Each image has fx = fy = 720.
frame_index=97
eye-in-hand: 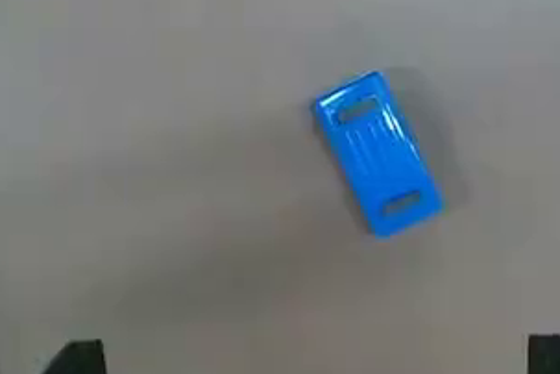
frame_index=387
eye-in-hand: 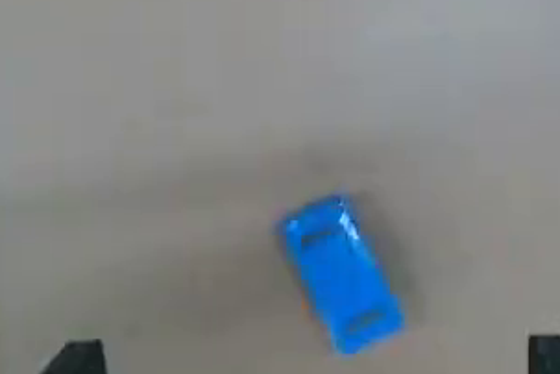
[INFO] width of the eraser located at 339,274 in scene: 58mm.
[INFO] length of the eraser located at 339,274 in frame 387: 111mm.
